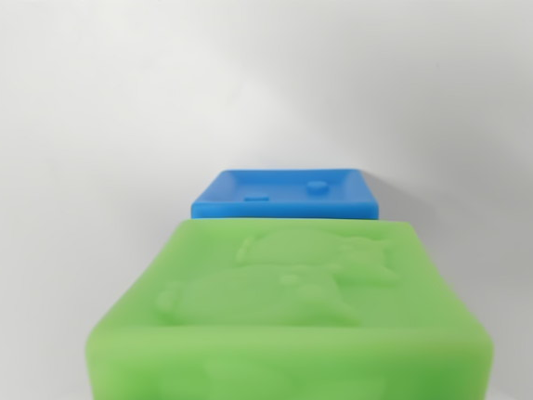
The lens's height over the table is 180 mm.
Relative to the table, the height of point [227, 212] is 51 mm.
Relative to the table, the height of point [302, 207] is 50 mm.
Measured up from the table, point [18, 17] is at 0 mm.
